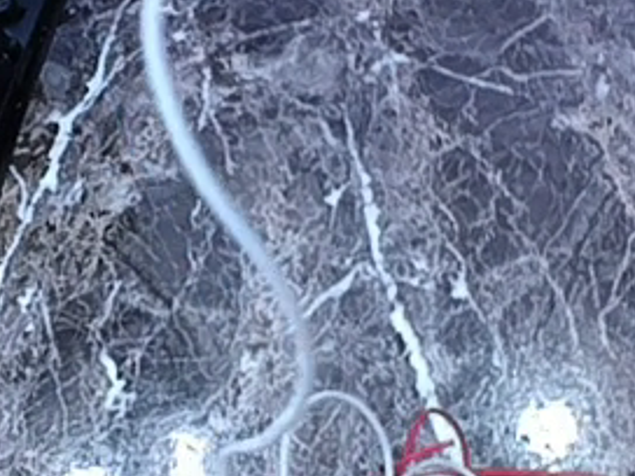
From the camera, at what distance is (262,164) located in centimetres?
35.4

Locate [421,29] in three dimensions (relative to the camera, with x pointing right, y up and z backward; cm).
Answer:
(5.2, 10.4, -38.9)

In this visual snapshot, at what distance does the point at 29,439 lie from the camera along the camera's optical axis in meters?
0.29

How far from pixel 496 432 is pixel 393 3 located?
0.797 feet

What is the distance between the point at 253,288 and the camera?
31.3cm

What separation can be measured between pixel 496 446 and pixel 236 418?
0.09 metres

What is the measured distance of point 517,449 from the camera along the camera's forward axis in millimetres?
246

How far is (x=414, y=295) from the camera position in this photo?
0.29 meters

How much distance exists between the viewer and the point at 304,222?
327 millimetres

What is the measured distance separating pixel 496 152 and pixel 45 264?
20.4 cm

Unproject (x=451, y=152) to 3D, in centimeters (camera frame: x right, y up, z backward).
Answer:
(5.6, 3.6, -33.2)

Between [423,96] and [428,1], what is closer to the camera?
[423,96]

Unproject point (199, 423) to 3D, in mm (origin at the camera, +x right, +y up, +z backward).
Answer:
(-42, -66, -279)

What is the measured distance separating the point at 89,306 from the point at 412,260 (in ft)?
0.44

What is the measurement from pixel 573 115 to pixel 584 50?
45 mm

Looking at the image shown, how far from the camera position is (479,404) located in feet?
0.85

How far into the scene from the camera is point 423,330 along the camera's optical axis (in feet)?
0.93

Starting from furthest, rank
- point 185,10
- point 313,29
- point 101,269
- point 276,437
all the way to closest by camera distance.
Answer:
point 185,10 → point 313,29 → point 101,269 → point 276,437

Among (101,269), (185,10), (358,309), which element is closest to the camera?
(358,309)

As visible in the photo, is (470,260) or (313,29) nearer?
(470,260)

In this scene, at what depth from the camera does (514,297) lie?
282mm

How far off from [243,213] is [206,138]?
0.06 metres
